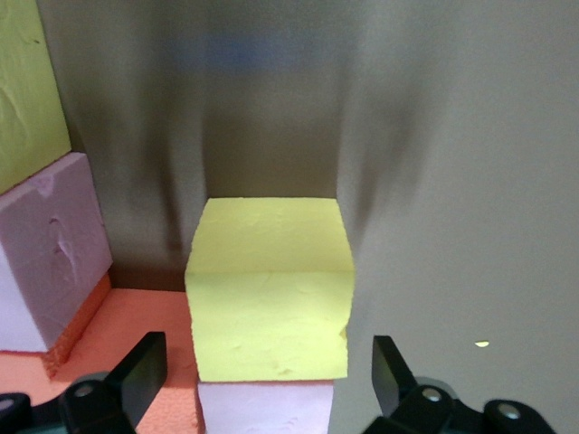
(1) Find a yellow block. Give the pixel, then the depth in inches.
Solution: (270, 289), 4.7 inches
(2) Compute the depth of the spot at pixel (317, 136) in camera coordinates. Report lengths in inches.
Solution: The depth is 6.1 inches.
